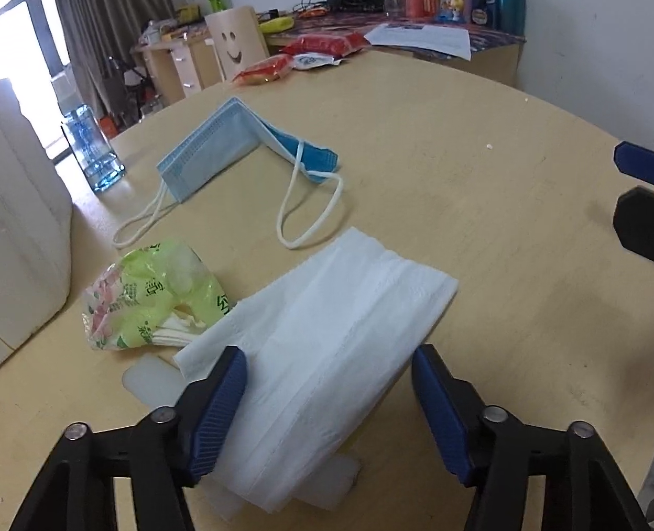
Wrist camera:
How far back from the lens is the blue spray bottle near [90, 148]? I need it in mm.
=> The depth is 228 mm.
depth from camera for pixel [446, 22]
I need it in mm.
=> Approximately 664 mm.
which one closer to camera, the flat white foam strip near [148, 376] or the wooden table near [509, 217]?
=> The nearer one is the flat white foam strip.
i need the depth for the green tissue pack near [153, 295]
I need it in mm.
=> 124 mm.
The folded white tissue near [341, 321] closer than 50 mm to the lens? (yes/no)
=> no
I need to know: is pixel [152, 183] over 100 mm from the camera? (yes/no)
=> yes
